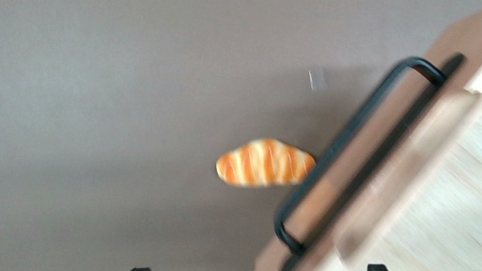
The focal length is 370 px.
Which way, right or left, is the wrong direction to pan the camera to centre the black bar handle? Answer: Left.
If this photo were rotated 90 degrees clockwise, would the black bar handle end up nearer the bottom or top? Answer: Bottom.
